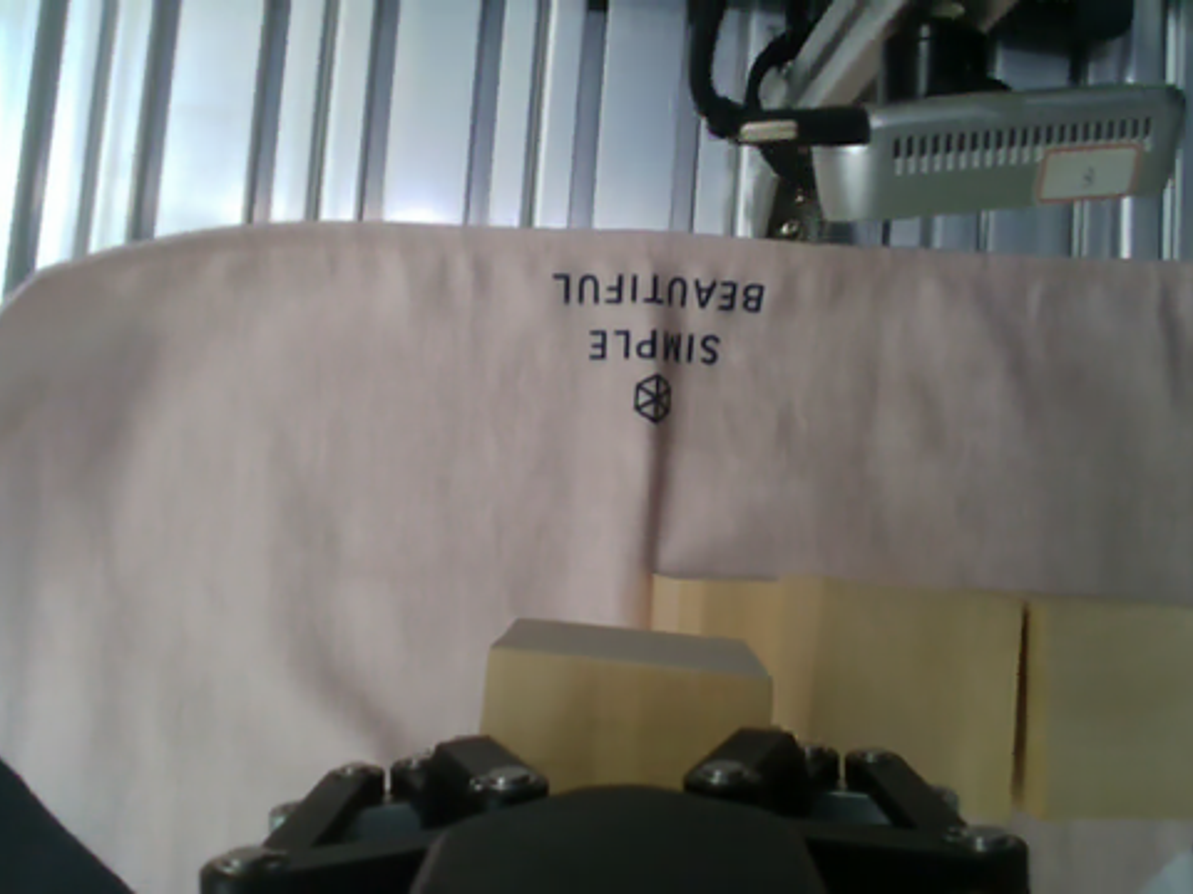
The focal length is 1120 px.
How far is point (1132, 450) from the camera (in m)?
0.451
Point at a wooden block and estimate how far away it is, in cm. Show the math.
Position in the image: (1129, 659)
Edges: (1125, 604), (1125, 818)
Span in pixels = 818 - 604 = 214 px
Actual span ≈ 5.9 cm
Distance from the camera = focal length × actual span / span in pixels = 1120 × 5.9 / 214 = 30.9 cm
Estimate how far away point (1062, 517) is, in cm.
44.5
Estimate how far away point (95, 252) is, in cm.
40.9
